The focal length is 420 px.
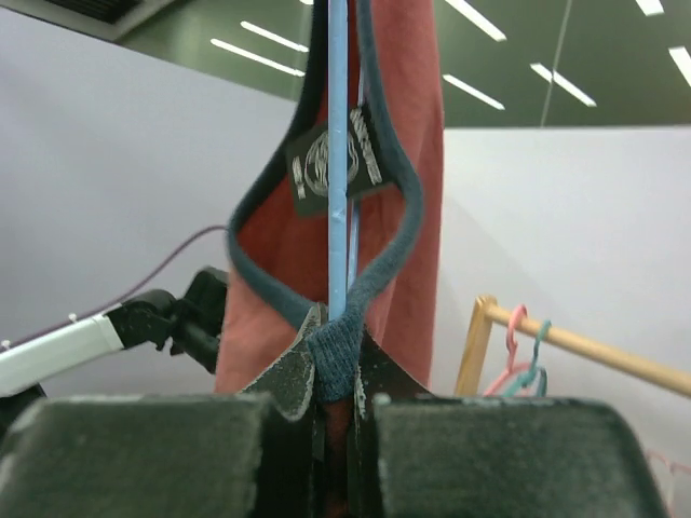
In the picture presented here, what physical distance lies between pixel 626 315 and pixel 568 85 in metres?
0.606

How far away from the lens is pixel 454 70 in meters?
1.300

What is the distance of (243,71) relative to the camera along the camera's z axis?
9.121 feet

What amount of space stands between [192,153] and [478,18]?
93.9 centimetres

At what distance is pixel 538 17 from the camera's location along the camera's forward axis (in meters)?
1.106

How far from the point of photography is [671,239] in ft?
2.425

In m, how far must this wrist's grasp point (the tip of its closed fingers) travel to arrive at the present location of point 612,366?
0.576

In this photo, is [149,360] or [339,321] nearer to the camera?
[339,321]

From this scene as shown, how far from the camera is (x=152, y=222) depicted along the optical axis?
883mm

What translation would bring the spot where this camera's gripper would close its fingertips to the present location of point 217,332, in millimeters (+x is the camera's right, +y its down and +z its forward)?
(-168, 78, 418)

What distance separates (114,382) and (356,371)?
0.981 m

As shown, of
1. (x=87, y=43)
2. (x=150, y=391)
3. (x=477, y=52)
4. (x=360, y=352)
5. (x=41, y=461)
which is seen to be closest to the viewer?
(x=41, y=461)

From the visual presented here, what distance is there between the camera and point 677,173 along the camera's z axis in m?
0.737

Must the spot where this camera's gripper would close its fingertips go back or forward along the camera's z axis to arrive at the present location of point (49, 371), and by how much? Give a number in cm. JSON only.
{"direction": "forward", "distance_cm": 40.1}

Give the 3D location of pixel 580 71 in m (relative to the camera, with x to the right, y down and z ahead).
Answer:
(0.585, -0.466, 1.032)

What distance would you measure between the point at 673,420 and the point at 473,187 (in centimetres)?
61.6

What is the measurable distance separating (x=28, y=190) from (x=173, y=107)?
0.311m

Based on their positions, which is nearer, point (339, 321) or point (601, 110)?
point (339, 321)

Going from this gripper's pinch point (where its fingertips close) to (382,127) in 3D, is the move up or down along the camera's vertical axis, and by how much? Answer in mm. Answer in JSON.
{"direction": "up", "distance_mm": 68}

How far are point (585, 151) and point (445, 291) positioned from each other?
453mm

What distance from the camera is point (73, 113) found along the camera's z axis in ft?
2.511

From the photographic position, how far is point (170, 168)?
88.8 centimetres

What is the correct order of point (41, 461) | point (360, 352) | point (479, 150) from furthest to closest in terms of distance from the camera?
point (479, 150) > point (360, 352) > point (41, 461)

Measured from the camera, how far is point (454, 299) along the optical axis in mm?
1077

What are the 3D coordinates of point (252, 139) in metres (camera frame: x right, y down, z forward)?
(-0.217, -0.284, 0.996)

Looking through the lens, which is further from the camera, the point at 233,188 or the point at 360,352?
the point at 233,188

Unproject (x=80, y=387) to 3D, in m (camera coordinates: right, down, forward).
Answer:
(-0.542, 0.264, 0.859)
